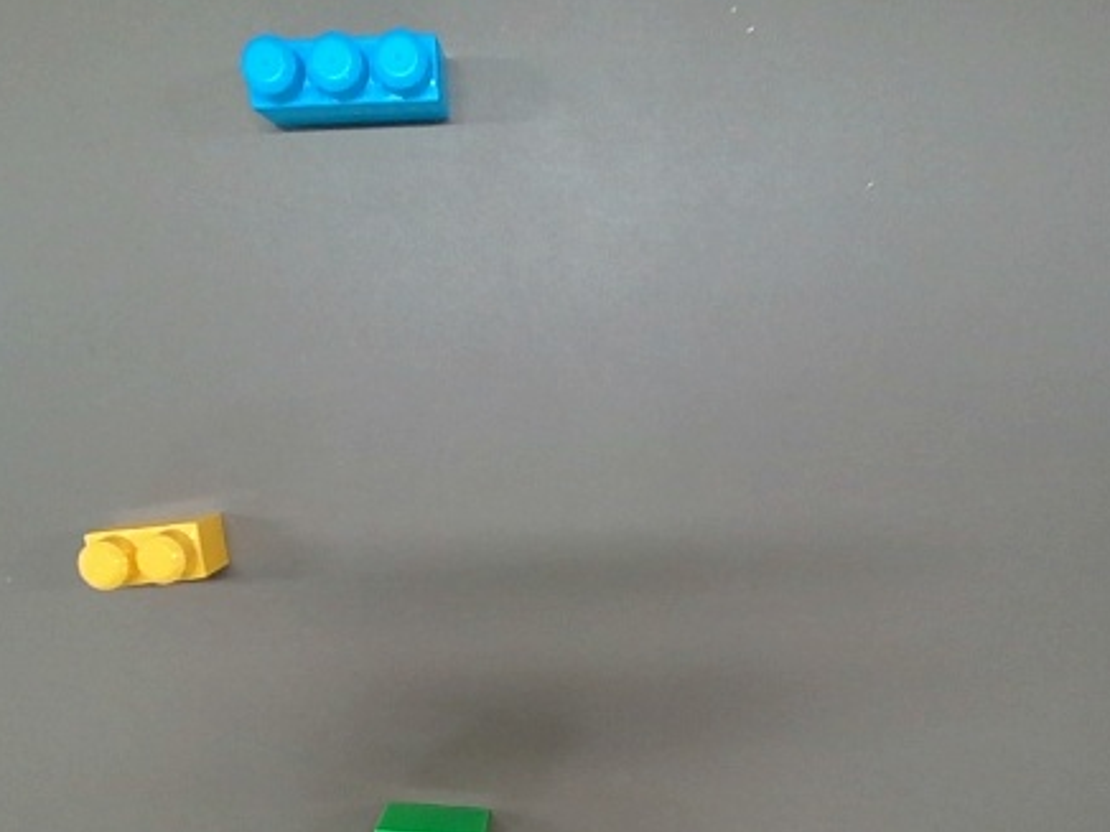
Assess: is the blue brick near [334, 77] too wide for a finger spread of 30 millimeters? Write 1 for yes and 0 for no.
1
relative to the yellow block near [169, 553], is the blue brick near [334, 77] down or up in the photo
up
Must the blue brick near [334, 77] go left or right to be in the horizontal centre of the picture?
right
